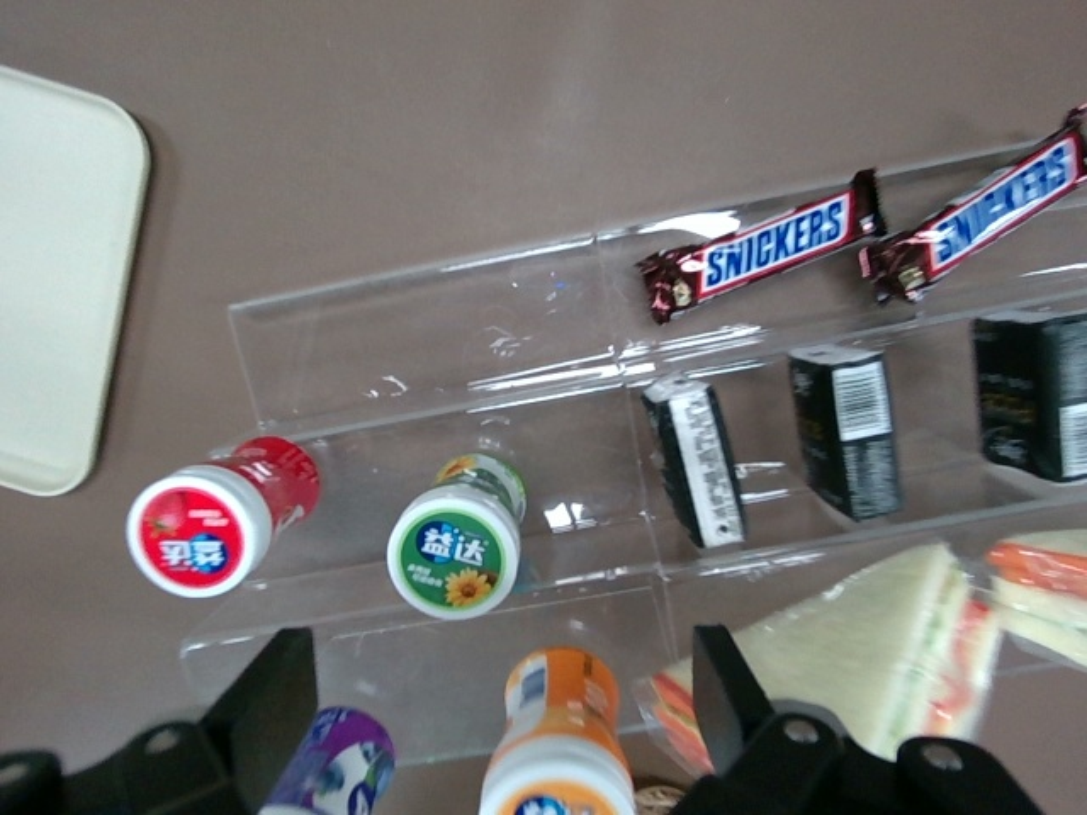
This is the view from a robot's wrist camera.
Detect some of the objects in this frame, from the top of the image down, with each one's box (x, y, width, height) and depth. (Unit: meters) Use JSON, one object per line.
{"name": "white plastic tray", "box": [0, 68, 149, 428], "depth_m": 0.416}
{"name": "Snickers candy bar", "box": [859, 105, 228, 199], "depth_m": 0.366}
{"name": "Snickers candy bar", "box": [637, 170, 250, 154], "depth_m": 0.374}
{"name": "clear plastic tray", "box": [182, 194, 905, 570], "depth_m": 0.424}
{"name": "black box", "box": [973, 311, 114, 171], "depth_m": 0.285}
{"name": "black box", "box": [790, 345, 112, 176], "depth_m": 0.283}
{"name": "black box", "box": [642, 375, 104, 173], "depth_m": 0.287}
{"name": "red and white bottle", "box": [127, 436, 194, 162], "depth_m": 0.269}
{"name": "wrapped sandwich", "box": [987, 530, 100, 137], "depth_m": 0.263}
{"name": "wrapped sandwich", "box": [639, 543, 361, 230], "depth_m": 0.242}
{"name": "orange and white bottle", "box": [479, 649, 156, 166], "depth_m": 0.224}
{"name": "purple bottle", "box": [260, 708, 134, 107], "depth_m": 0.272}

